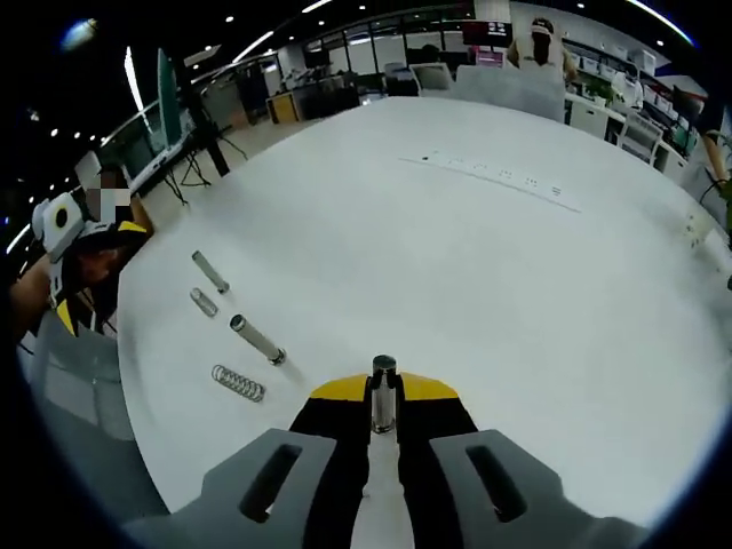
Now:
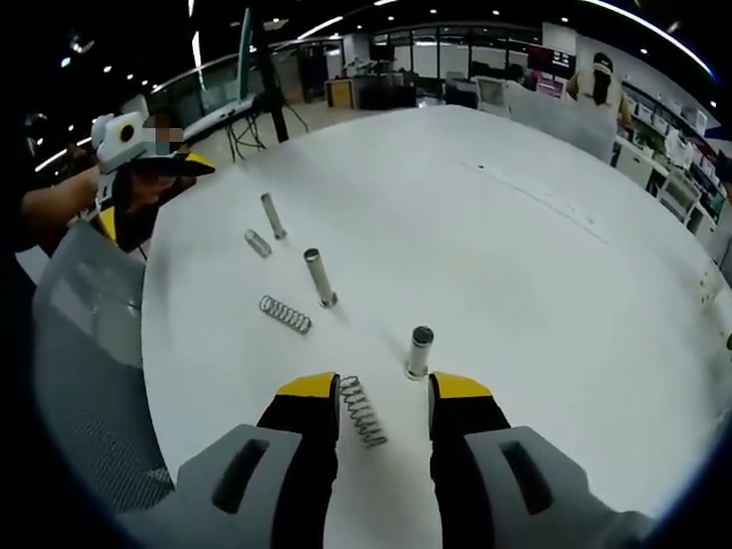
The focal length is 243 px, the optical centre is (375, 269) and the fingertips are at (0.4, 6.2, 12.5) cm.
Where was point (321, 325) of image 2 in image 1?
[274, 387]
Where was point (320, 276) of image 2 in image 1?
[256, 338]
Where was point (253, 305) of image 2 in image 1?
[209, 375]
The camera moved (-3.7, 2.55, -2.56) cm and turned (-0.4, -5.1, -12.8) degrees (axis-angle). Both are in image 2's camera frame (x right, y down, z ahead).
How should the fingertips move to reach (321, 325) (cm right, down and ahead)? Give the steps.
In image 1: (274, 387)
Lens distortion: too large to triangulate
Depth by eye ≈ 19.5 cm
Right of the camera ≈ -4.5 cm
Down from the camera ≈ 4.7 cm
From the fingertips = (right, down, depth) - fingertips = (-4.5, 4.7, 19.5) - (0.4, 6.2, 12.5) = (-4.9, -1.5, 7.0) cm
Between the fingers? no
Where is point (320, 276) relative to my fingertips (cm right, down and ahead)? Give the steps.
In image 1: (256, 338)
Lens distortion: too large to triangulate
Depth by eye ≈ 18.1 cm
Right of the camera = (x - centre x) · depth / focal length = (320 - 375) · 18.1 / 243 = -4.1 cm
Down from the camera = (y - centre y) · depth / focal length = (276 - 269) · 18.1 / 243 = 0.5 cm
From the fingertips = (right, down, depth) - fingertips = (-4.1, 0.5, 18.1) - (0.4, 6.2, 12.5) = (-4.5, -5.7, 5.6) cm
Between the fingers? no
